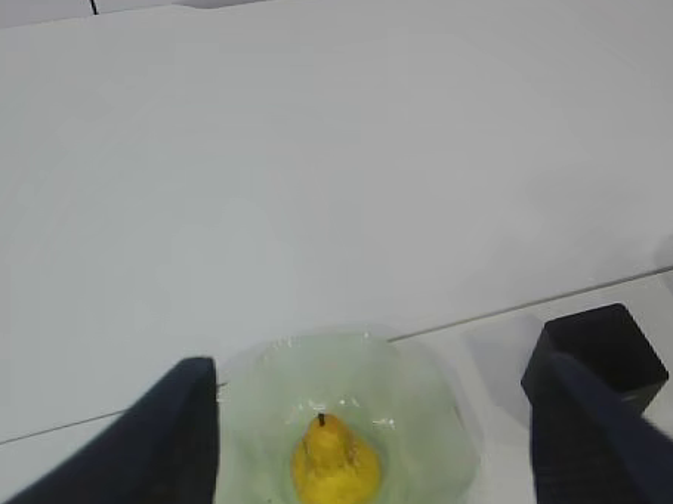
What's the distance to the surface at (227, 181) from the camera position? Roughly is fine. 83 centimetres
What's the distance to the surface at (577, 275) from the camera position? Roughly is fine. 75 centimetres
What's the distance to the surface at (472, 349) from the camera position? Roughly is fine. 70 centimetres
